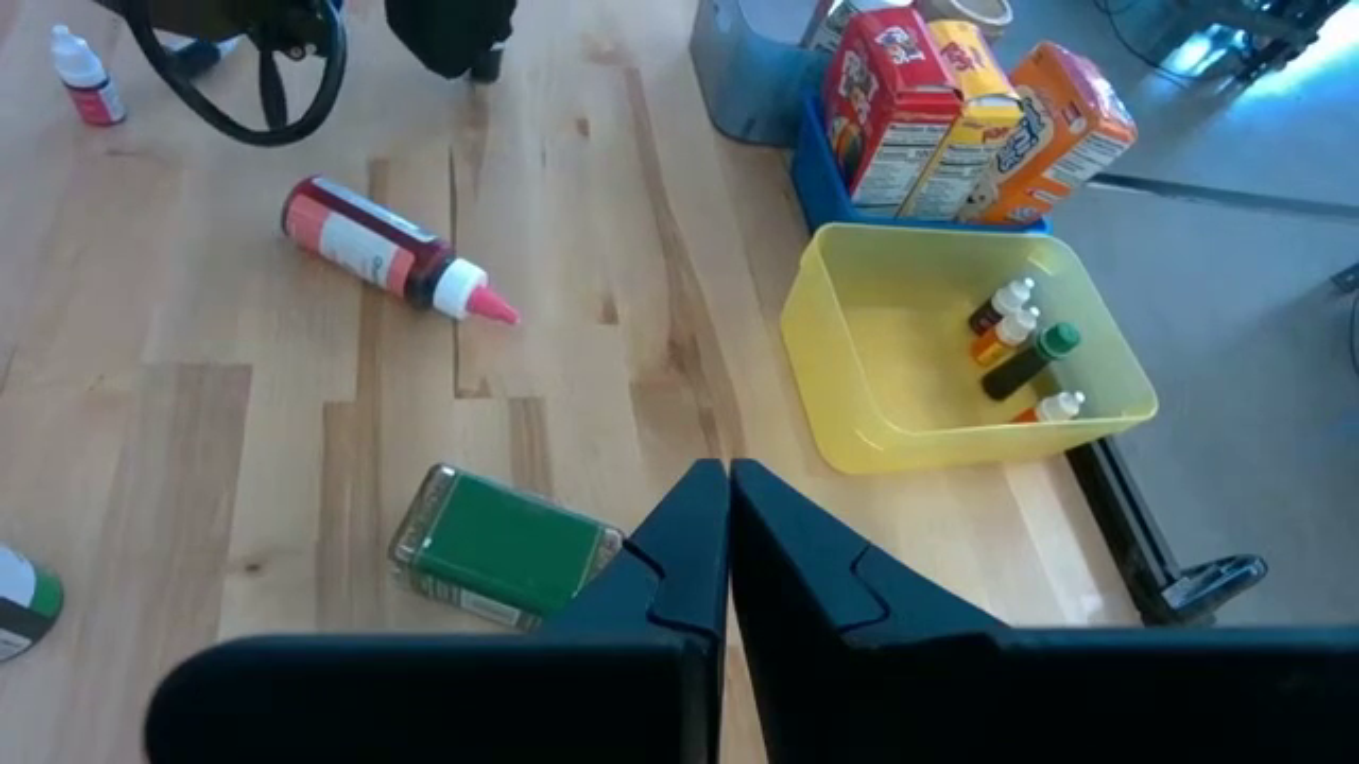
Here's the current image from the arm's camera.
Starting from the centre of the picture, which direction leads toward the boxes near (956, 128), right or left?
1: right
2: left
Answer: 1: right
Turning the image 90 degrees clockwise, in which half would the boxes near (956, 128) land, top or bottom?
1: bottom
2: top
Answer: 1: bottom
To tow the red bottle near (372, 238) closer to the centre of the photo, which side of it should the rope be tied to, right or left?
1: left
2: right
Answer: 2: right
